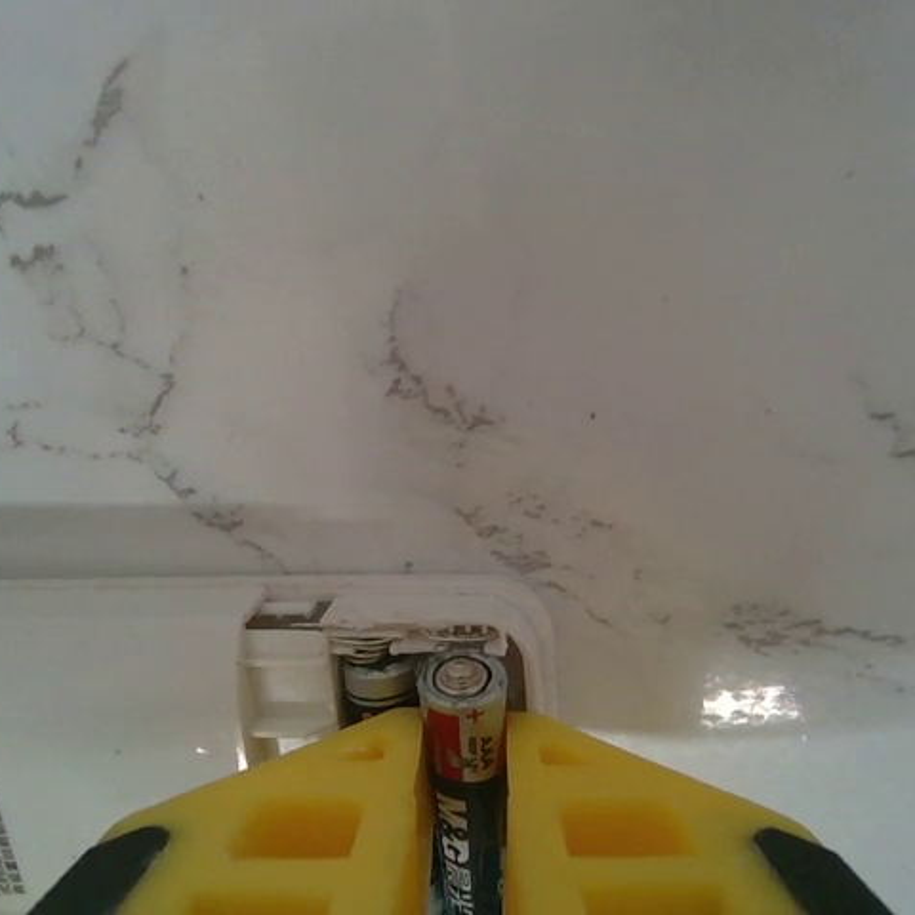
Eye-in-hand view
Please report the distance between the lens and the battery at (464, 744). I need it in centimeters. 8.2 centimeters
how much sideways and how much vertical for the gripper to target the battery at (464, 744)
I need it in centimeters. right 0.0 centimeters, up 1.0 centimeters
